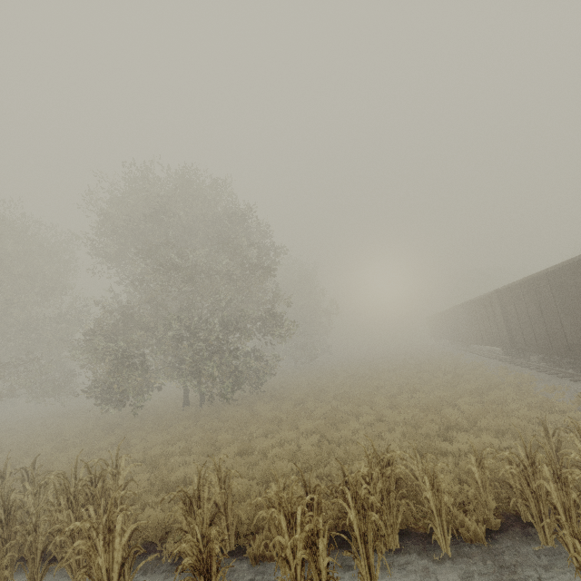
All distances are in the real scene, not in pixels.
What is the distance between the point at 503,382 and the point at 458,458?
10.2 m

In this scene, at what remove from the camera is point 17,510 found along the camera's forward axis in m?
6.68

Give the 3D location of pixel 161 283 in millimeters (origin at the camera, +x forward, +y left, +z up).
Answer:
(16625, 7403, 390)

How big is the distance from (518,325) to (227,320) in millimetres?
16946

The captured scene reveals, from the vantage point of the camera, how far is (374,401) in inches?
588

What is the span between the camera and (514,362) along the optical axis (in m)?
19.2

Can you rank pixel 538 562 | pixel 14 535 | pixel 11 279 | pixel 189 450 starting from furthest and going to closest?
pixel 11 279 > pixel 189 450 > pixel 14 535 > pixel 538 562

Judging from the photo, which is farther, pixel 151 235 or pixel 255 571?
pixel 151 235

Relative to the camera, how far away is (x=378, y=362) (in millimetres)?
34750

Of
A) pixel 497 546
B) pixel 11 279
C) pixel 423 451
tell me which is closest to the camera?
pixel 497 546

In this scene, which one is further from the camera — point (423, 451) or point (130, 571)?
point (423, 451)

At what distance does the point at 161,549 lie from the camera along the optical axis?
6156 mm

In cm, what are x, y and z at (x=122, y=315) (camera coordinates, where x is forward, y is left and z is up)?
(1816, 1052, -156)

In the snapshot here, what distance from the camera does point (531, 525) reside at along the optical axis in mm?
5395

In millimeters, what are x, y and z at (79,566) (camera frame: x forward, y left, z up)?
(5445, 3956, -5182)

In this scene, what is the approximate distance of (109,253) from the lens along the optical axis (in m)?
20.7

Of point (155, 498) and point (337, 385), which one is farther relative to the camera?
point (337, 385)

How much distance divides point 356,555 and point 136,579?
4.25m

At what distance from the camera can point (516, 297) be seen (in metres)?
15.4

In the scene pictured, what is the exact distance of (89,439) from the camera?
1579 cm

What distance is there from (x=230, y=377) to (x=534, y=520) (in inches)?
675
